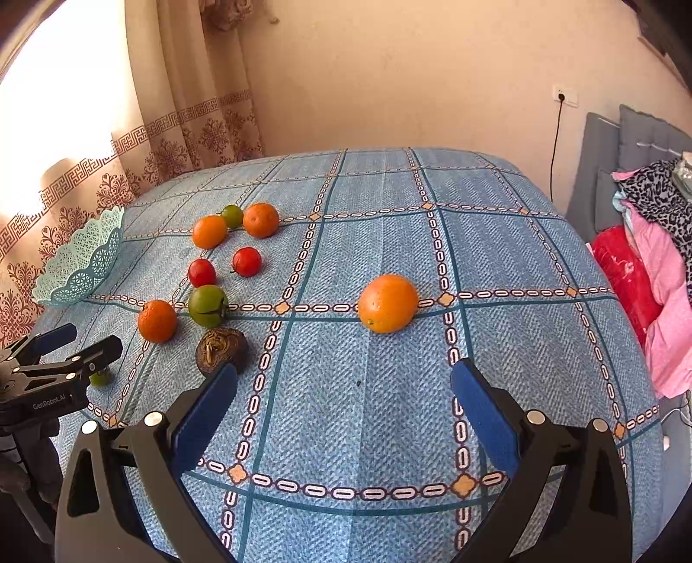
How much deeper does the lone orange at <388, 303> sit in the image than the blue checked cloth at <368, 412>? Answer: 0.9 in.
Give me the depth of the point at <224, 274>. Answer: 9.7 in.
Estimate the true distance between the blue checked cloth at <368, 412> and the lone orange at <388, 303>. Answer: 2.6 in.
Measure the straight-line distance from the point at <446, 79> to the point at <224, 274>. Answer: 47.2 in.
Distance from the point at <400, 399> to the point at <404, 131>? Answer: 47.5 in.
Estimate depth: the point at <404, 131>. Answer: 41.1 in.
